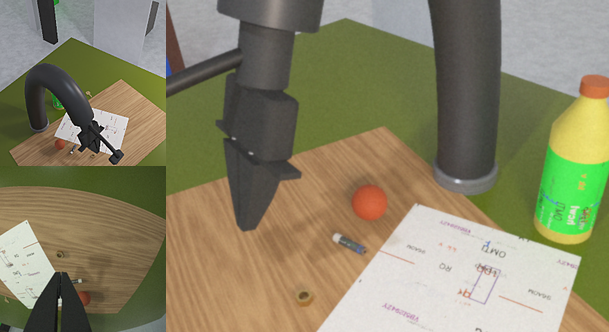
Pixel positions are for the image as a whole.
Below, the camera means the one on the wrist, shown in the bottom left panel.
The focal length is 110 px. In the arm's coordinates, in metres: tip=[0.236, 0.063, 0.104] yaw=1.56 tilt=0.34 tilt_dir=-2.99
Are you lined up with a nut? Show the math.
Nut: at (58, 256)
Where the gripper would land: (68, 239)
Offset right in the picture ≈ -0.022 m
Offset up in the picture ≈ -0.040 m
Picture right, in the arm's axes = (cos(yaw), sin(yaw)) = (cos(1.56), sin(1.56)) = (0.011, 1.000)
Picture up, in the arm's axes = (-sin(yaw), cos(yaw)) = (-1.000, 0.011)
Move = offset right · picture right + offset up · picture up = -0.022 · (0.011, 1.000) + (-0.040) · (-1.000, 0.011) = (0.040, -0.022) m
Target = tip + move = (0.236, 0.063) + (0.040, -0.022) = (0.276, 0.041) m
Distance to move = √(0.040² + (-0.022)²) = 0.046 m
Lined up (within 0.02 m)? 0.046 ≥ 0.02, so no
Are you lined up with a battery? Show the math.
Battery: at (76, 281)
Where the gripper would land: (68, 239)
Offset right in the picture ≈ 0.023 m
Offset up in the picture ≈ -0.113 m
Picture right, in the arm's axes = (cos(yaw), sin(yaw)) = (cos(1.56), sin(1.56)) = (0.011, 1.000)
Picture up, in the arm's axes = (-sin(yaw), cos(yaw)) = (-1.000, 0.011)
Move = offset right · picture right + offset up · picture up = 0.023 · (0.011, 1.000) + (-0.113) · (-1.000, 0.011) = (0.113, 0.022) m
Target = tip + move = (0.236, 0.063) + (0.113, 0.022) = (0.349, 0.085) m
Distance to move = √(0.113² + 0.022²) = 0.115 m
Lined up (within 0.02 m)? 0.115 ≥ 0.02, so no
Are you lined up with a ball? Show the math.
Ball: at (85, 298)
Where the gripper would land: (68, 239)
Offset right in the picture ≈ 0.048 m
Offset up in the picture ≈ -0.151 m
Picture right, in the arm's axes = (cos(yaw), sin(yaw)) = (cos(1.56), sin(1.56)) = (0.011, 1.000)
Picture up, in the arm's axes = (-sin(yaw), cos(yaw)) = (-1.000, 0.011)
Move = offset right · picture right + offset up · picture up = 0.048 · (0.011, 1.000) + (-0.151) · (-1.000, 0.011) = (0.152, 0.046) m
Target = tip + move = (0.236, 0.063) + (0.152, 0.046) = (0.388, 0.109) m
Distance to move = √(0.152² + 0.046²) = 0.159 m
Lined up (within 0.02 m)? 0.159 ≥ 0.02, so no
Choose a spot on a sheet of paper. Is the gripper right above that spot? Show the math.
Sheet of paper: at (20, 263)
Where the gripper would land: (68, 239)
Offset right in the picture ≈ -0.129 m
Offset up in the picture ≈ -0.071 m
Picture right, in the arm's axes = (cos(yaw), sin(yaw)) = (cos(1.56), sin(1.56)) = (0.011, 1.000)
Picture up, in the arm's axes = (-sin(yaw), cos(yaw)) = (-1.000, 0.011)
Move = offset right · picture right + offset up · picture up = -0.129 · (0.011, 1.000) + (-0.071) · (-1.000, 0.011) = (0.070, -0.130) m
Target = tip + move = (0.236, 0.063) + (0.070, -0.130) = (0.306, -0.067) m
Distance to move = √(0.070² + (-0.130)²) = 0.148 m
Lined up (within 0.02 m)? 0.148 ≥ 0.02, so no
